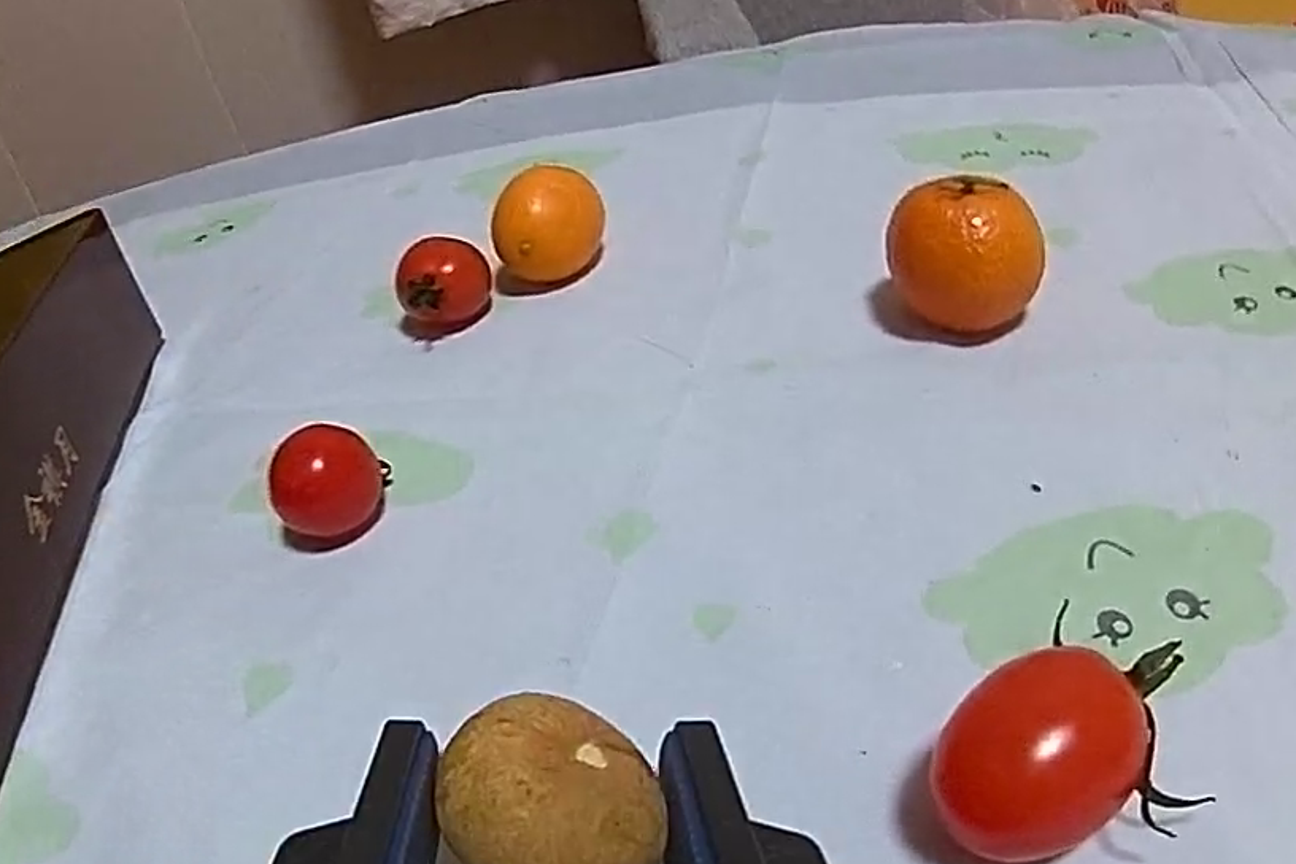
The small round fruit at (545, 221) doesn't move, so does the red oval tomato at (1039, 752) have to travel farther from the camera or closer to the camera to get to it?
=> Farther.
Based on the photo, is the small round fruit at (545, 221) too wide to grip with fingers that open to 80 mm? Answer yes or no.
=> No.
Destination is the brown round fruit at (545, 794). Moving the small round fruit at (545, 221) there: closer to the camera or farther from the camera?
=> Closer.
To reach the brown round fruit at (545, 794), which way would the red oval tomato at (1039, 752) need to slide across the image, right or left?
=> Left.
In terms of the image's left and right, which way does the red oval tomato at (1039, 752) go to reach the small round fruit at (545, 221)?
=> Left.
